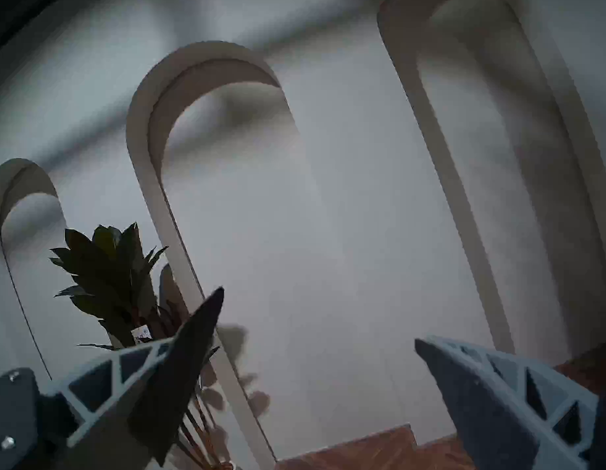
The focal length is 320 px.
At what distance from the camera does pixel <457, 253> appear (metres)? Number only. 1.342
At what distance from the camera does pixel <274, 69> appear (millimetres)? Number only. 1415
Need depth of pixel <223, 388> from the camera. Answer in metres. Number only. 1.536
